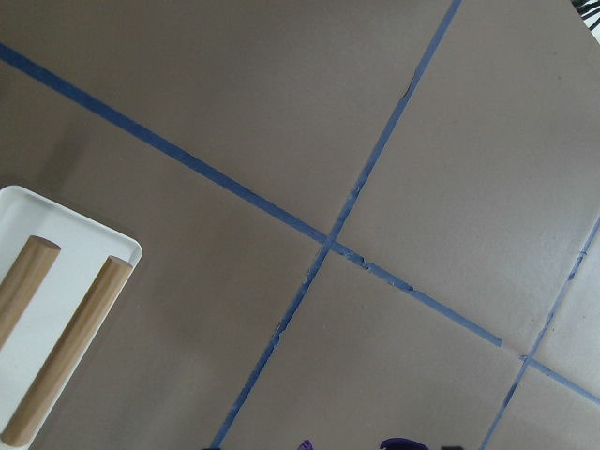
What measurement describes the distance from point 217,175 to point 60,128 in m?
0.122

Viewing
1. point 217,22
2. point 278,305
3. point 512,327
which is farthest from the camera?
point 512,327

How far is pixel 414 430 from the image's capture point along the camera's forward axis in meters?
0.551

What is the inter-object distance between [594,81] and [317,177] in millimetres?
434

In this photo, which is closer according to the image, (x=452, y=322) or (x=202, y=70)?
(x=202, y=70)

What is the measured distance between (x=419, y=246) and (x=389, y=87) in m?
0.177

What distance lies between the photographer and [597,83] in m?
0.582

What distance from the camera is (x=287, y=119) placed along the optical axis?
394 millimetres

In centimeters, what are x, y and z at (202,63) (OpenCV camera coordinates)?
(-7.9, -13.3, 35.3)

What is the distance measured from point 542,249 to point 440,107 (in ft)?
0.892

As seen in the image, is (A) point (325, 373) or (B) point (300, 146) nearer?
(B) point (300, 146)

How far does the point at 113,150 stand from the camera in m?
0.336

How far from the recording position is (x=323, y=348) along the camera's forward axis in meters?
0.462

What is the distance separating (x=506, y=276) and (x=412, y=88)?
0.941 feet

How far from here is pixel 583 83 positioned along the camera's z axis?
56.8cm

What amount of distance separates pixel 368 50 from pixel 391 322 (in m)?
0.293

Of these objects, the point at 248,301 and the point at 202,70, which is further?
the point at 248,301

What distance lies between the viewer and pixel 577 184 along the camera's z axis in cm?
60.1

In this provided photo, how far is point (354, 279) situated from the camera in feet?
1.519

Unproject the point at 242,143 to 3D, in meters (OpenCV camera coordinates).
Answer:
(-0.051, -0.073, 0.380)

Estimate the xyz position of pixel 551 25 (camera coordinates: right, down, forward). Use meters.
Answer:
(0.302, -0.243, 0.522)

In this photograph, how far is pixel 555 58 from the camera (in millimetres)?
536

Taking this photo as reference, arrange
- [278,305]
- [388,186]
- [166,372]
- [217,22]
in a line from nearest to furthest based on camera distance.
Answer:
[217,22] < [166,372] < [278,305] < [388,186]
